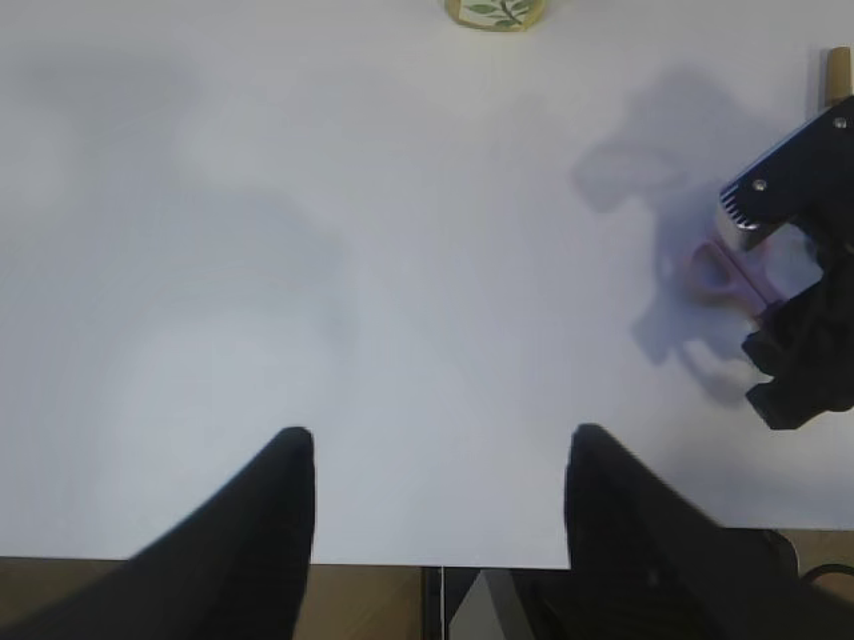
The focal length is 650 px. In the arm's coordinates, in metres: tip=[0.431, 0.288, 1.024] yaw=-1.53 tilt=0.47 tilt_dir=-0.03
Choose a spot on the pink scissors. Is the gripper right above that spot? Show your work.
Pink scissors: at (745, 286)
Where the gripper would land: (416, 398)
Offset right in the image ≈ 0.189 m
Offset up in the image ≈ 0.066 m
Image right, in the arm's axes = (cos(yaw), sin(yaw)) = (cos(-1.53), sin(-1.53)) = (0.041, -0.999)
Image up, in the arm's axes = (-sin(yaw), cos(yaw)) = (0.999, 0.041)
Move = offset right × image right + offset up × image up = 0.189 × (0.041, -0.999) + 0.066 × (0.999, 0.041) = (0.074, -0.186) m
Target = tip + move = (0.431, 0.288) + (0.074, -0.186) = (0.505, 0.102) m
Length of the move = √(0.074² + (-0.186)²) = 0.200 m
Lined up (within 0.02 m)? 0.200 ≥ 0.02, so no
